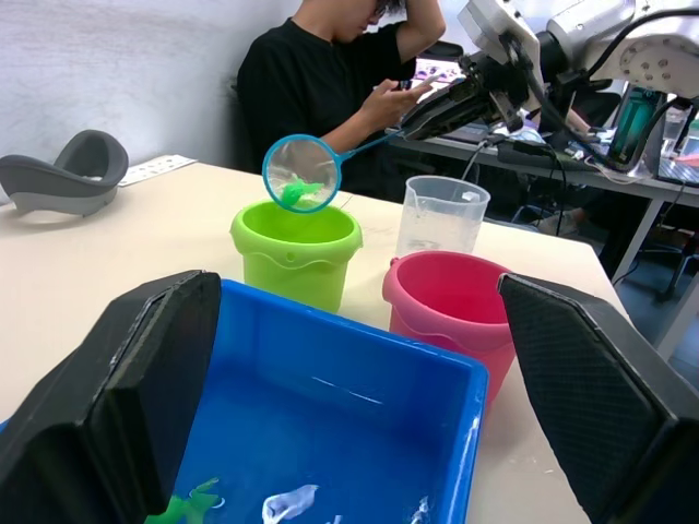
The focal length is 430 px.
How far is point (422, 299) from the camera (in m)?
0.372
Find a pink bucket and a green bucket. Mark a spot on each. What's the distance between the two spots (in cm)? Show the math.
Pink bucket: pixel (442, 295), depth ~ 38.0 cm
Green bucket: pixel (297, 253), depth ~ 35.8 cm
Offset in the image plane ~ 13.1 cm
Depth offset = 38.0 - 35.8 = 2.2 cm
Straight-line distance = sqrt(offset in the image plane**2 + depth offset**2) = sqrt(13.1**2 + 2.2**2) = 13.3 cm
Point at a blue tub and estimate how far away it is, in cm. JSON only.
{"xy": [355, 409], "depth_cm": 29.2}
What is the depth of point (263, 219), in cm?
43.1
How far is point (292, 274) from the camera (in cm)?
36.6
